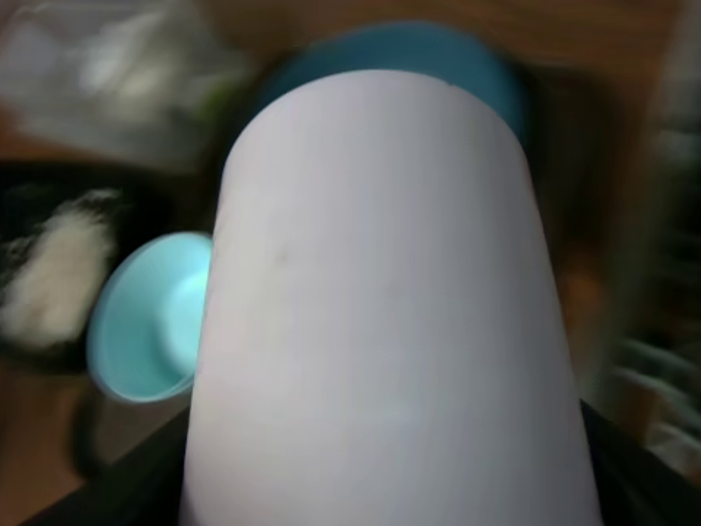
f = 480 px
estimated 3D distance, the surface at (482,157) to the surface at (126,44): 0.46 metres
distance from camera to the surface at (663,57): 0.30 metres
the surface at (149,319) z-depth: 0.38 metres
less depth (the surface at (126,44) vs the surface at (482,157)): The surface at (482,157)
